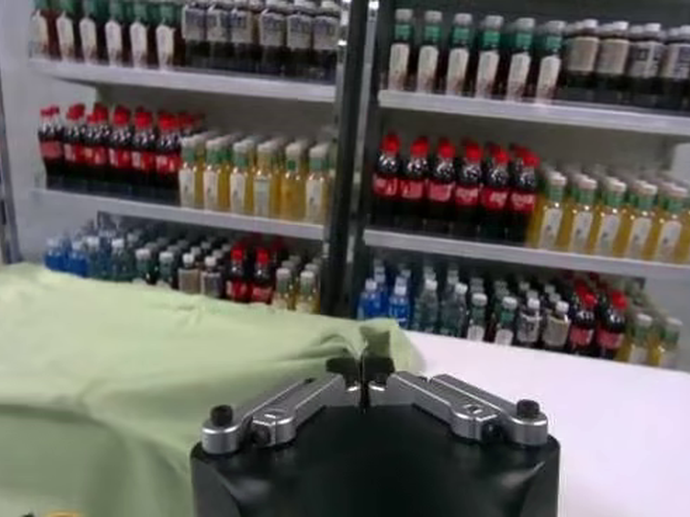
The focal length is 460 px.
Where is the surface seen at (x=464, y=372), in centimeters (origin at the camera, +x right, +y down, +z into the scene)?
(12.2, 11.7, 46.7)

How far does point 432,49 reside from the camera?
1.153 meters

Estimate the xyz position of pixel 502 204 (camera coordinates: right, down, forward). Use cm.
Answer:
(41.1, -14.1, 119.9)

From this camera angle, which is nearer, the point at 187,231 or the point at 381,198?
the point at 381,198

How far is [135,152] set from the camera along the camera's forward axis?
1.300 m

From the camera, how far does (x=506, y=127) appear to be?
4.671 feet

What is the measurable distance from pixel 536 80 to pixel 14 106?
1.831 meters

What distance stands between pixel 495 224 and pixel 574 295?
1.026ft

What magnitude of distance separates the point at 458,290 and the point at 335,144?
0.513 metres

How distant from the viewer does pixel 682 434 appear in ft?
1.324

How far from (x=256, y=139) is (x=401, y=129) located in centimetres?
45.0

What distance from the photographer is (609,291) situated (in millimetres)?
1288

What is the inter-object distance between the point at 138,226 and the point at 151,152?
35.4cm

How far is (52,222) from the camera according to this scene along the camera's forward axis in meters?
1.569

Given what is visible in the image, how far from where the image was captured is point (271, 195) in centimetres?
128.4

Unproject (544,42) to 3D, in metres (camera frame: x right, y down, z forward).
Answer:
(0.490, -0.529, 1.122)

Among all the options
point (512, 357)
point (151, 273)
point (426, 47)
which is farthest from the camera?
point (151, 273)

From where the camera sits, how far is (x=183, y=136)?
1.292 metres

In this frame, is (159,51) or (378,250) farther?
(378,250)

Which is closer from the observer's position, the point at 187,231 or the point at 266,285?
the point at 266,285

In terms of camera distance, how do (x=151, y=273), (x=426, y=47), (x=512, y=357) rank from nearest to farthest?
(x=512, y=357) < (x=426, y=47) < (x=151, y=273)

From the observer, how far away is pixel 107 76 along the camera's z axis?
124.5cm

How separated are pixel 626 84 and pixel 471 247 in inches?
21.53
